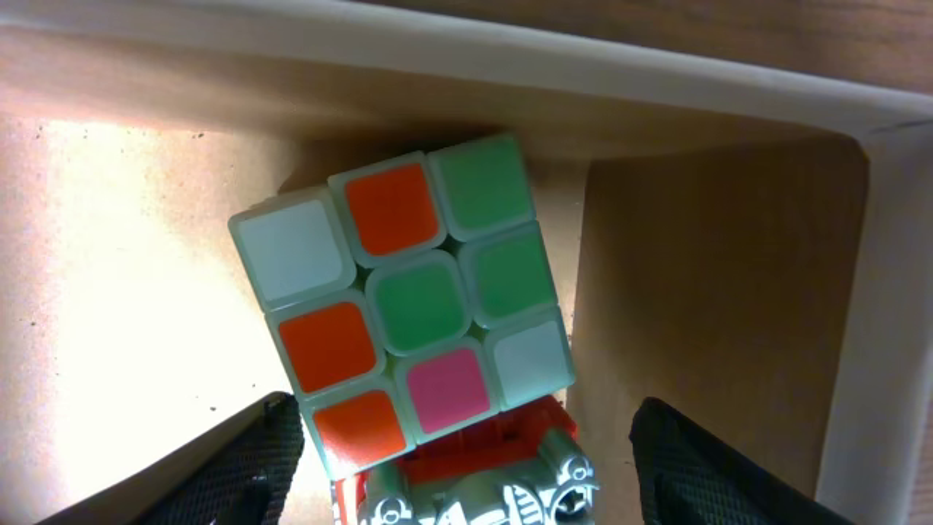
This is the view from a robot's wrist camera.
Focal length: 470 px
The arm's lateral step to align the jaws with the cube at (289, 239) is 3.1 centimetres to the left.
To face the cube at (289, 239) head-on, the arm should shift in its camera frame up.
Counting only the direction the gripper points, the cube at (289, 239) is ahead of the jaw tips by 0.7 centimetres.
